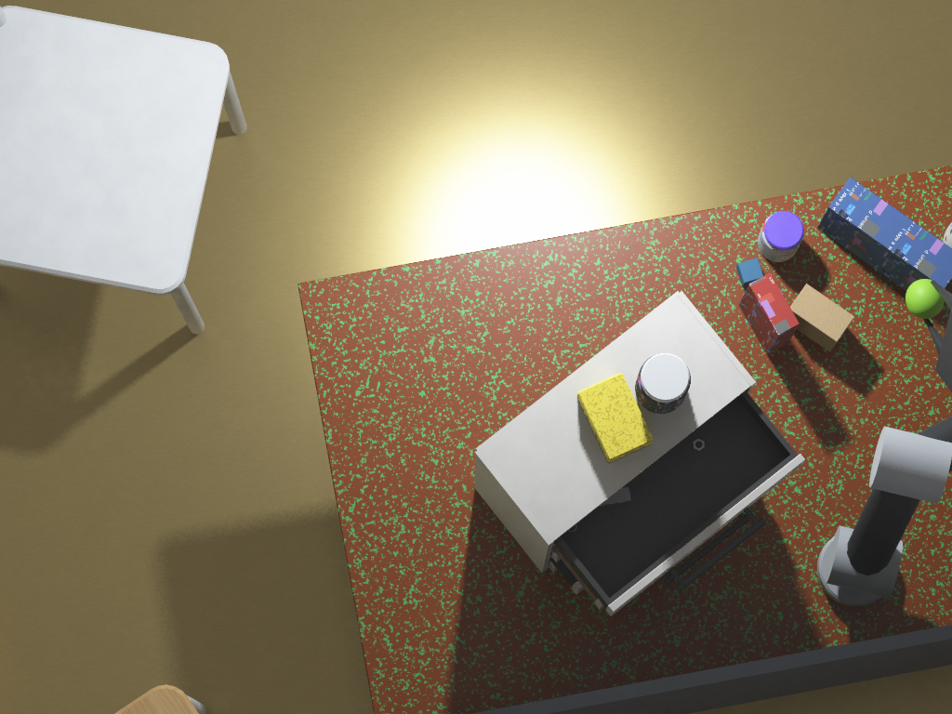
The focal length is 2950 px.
Give me the depth of the cube at (749, 271).
[A] 701 cm
[B] 471 cm
-> B
How far is the cube at (749, 271) to the box at (820, 317)?
[A] 8 cm
[B] 27 cm
[C] 15 cm
[D] 5 cm
-> C
How far is the spot at pixel (581, 434) from me, looking through this camera?
[A] 856 cm
[B] 214 cm
[C] 107 cm
[D] 428 cm
-> D
Quick sanity check: the spot at pixel (868, 602) more than 700 cm out from the camera?
[A] Yes
[B] No
-> B
